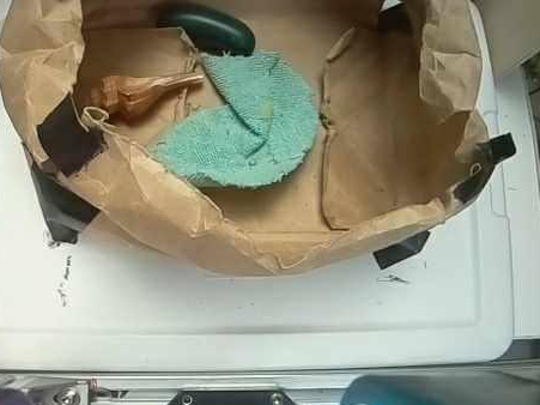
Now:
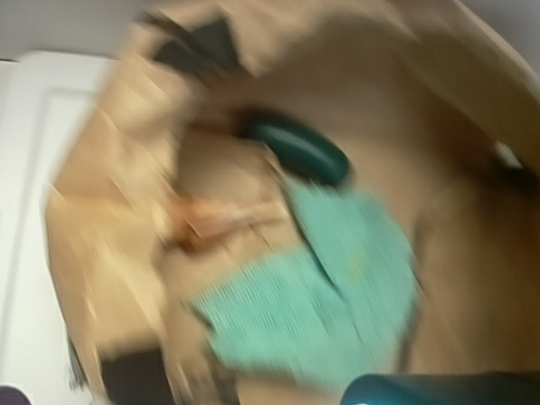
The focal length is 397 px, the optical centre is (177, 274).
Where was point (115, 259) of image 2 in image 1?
[42, 68]
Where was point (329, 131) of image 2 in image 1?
[232, 11]
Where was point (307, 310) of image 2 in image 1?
[231, 153]
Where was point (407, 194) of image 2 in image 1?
[306, 52]
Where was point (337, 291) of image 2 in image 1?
[255, 136]
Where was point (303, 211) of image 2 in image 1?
[218, 76]
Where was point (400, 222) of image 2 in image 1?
[302, 74]
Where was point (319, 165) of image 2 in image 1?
[228, 37]
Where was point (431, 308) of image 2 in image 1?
[339, 139]
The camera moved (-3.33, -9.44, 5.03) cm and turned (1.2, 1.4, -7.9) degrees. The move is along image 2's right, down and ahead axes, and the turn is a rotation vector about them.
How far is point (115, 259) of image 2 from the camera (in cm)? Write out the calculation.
In image 1: (42, 68)
Lens distortion: too large to triangulate
Estimated depth ≈ 12.7 cm
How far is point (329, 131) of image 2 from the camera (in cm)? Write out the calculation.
In image 1: (232, 11)
Lens distortion: too large to triangulate
Estimated depth ≈ 23.8 cm
